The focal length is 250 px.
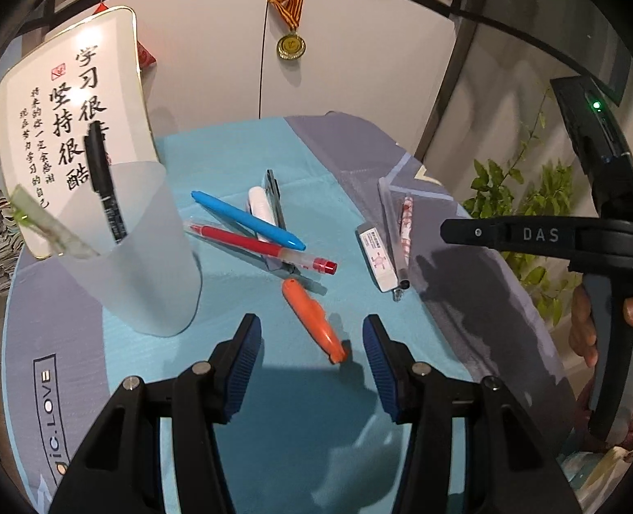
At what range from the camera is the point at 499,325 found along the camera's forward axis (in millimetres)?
184

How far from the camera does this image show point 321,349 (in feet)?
0.521

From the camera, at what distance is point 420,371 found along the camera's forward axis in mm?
74

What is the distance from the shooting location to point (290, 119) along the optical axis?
1.190 ft

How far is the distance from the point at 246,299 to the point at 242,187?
12.7 centimetres

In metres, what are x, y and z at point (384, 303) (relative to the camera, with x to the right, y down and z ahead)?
(0.053, 0.036, 0.186)

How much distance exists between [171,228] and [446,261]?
0.233 m

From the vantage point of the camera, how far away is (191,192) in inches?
8.64

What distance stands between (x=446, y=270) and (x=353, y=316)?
11.0 centimetres

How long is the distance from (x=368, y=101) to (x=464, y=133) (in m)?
0.362

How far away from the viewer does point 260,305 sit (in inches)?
6.78

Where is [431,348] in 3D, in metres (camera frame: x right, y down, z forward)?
(0.088, 0.069, 0.167)

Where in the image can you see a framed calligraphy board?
[70, 126]

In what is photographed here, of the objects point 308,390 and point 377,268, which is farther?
point 377,268

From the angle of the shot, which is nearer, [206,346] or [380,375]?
[380,375]

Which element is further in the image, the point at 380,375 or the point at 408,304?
the point at 408,304

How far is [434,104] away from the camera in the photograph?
2.088 ft

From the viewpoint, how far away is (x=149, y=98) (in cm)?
36.6

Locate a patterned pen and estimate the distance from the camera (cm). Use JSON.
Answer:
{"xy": [404, 225], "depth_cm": 23.4}
